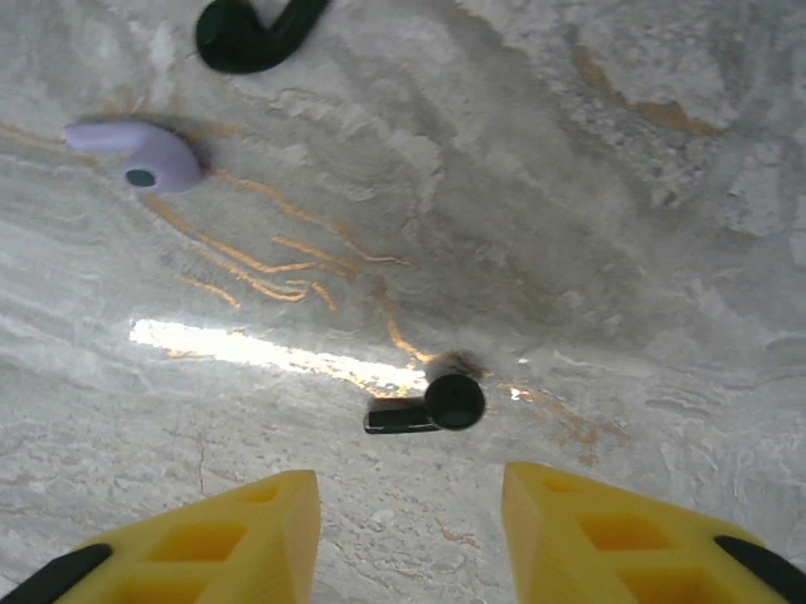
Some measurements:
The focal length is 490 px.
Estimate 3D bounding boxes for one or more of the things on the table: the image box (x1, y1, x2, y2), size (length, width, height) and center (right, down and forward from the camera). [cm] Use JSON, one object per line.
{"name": "purple wireless earbud", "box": [64, 121, 202, 194], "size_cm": [3.2, 1.1, 1.6], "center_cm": [-6.0, -3.4, 10.7]}

